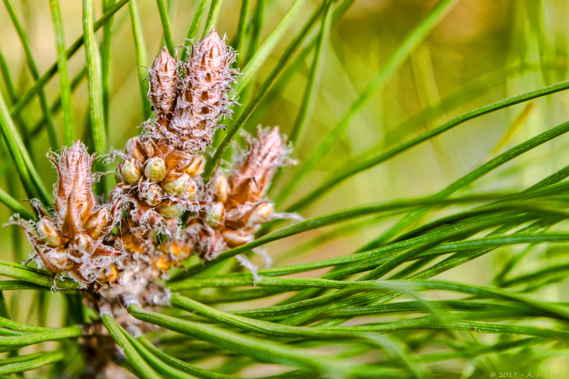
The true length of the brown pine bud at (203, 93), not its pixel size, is 0.016 metres.
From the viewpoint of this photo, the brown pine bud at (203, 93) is 0.063 metres away.
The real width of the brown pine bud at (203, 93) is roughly 0.007 metres.
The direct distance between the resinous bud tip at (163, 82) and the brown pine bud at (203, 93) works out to 0.006 metres.
